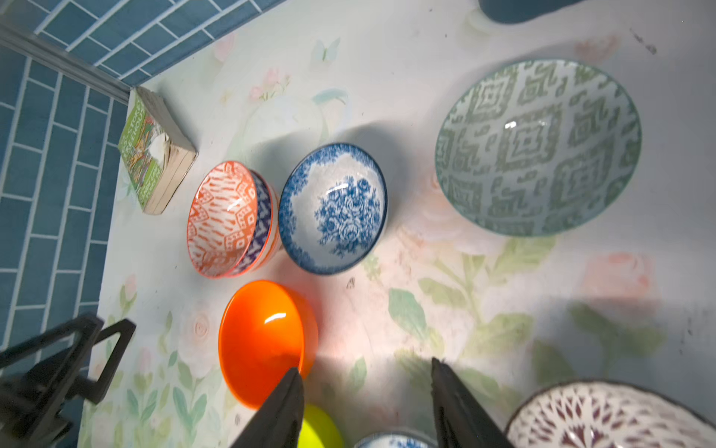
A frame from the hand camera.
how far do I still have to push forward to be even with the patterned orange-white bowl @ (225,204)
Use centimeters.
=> about 22.6 cm
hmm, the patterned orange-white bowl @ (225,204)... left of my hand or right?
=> left
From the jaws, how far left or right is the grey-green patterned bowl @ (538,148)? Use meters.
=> right 0.146 m
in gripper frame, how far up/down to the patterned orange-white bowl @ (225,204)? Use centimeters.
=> down 2.2 cm
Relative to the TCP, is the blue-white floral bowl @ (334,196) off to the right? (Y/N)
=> N
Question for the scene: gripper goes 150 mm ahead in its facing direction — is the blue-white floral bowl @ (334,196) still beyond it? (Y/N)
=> Y
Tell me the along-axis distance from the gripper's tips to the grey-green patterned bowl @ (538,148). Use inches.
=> about 6.1 in
